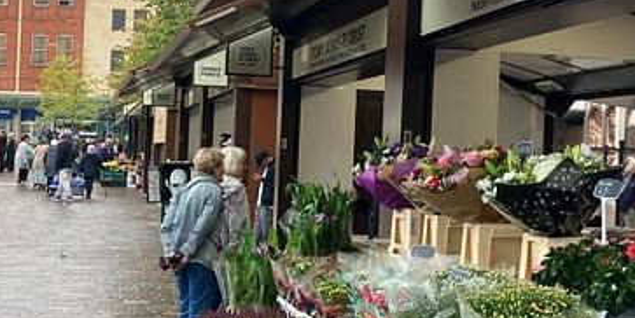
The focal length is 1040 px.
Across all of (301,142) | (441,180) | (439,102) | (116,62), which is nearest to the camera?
(441,180)

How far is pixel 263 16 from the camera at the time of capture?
1378cm

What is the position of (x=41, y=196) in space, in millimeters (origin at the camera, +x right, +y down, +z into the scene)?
(-7390, 999, 27594)

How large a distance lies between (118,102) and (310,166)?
111ft

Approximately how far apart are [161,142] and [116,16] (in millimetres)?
35570

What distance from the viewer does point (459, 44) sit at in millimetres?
7940

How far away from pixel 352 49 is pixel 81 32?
180 feet

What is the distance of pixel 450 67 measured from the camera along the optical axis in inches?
323

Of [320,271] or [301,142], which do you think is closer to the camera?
[320,271]

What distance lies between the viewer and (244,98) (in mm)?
19265

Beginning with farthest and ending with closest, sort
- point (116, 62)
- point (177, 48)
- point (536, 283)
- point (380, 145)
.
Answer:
point (116, 62) → point (177, 48) → point (380, 145) → point (536, 283)

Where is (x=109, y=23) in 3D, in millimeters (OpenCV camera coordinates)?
(-12628, -8201, 63397)

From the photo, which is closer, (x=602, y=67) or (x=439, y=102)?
(x=439, y=102)

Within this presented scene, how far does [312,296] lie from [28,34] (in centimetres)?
6045

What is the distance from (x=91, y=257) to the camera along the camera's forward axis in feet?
46.4

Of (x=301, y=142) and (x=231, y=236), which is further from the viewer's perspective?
(x=301, y=142)

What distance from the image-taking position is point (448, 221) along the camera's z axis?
218 inches

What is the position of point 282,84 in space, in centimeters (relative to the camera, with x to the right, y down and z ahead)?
(-47, -99, 1410)

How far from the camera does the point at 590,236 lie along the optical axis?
4.49 m

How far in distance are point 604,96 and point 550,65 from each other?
2.82ft

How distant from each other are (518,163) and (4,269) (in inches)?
354

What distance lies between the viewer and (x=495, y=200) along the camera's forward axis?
4.89 metres

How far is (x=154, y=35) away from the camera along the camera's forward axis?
3202 centimetres
